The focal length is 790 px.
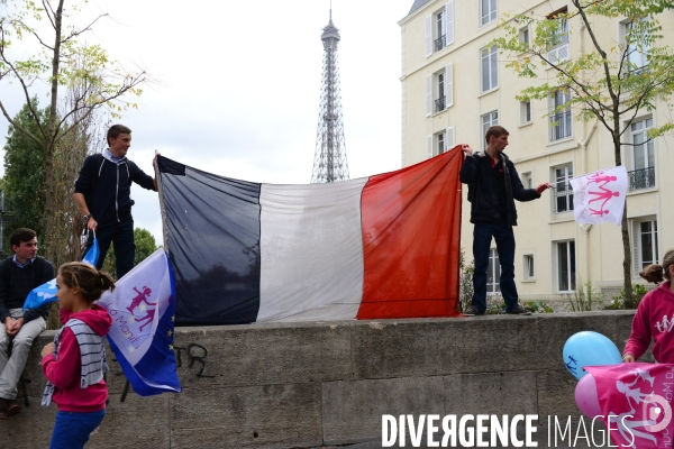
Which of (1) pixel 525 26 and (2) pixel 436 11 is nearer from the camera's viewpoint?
(1) pixel 525 26

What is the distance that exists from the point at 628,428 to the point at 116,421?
4.14 m

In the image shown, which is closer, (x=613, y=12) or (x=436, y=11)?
(x=613, y=12)

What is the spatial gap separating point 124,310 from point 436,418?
353 centimetres

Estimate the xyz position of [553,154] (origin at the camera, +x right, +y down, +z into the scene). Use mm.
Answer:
(8312, -2699, 30219)

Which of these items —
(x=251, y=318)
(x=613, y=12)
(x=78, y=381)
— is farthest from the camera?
(x=613, y=12)

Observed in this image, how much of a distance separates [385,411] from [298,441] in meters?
0.88

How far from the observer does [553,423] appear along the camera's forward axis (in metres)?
7.86

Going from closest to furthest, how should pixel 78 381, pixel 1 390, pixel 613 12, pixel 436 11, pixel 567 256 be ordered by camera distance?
pixel 78 381 < pixel 1 390 < pixel 613 12 < pixel 567 256 < pixel 436 11

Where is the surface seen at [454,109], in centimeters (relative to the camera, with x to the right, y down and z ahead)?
(540, -530, 3619)

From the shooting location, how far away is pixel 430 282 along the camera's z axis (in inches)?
331

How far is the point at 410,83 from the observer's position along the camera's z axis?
39969 millimetres

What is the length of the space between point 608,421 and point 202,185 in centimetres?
455

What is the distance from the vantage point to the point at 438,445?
7086 millimetres

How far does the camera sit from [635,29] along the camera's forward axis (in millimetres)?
16031

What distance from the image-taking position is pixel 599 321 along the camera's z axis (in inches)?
325

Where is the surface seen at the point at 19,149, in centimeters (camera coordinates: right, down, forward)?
(-1553, -366, 3847)

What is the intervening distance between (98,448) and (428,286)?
3673 millimetres

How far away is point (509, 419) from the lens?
778 cm

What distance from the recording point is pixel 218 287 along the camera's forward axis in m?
7.76

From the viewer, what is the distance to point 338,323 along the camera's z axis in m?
7.50

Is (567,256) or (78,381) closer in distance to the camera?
(78,381)

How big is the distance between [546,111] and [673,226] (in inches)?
307
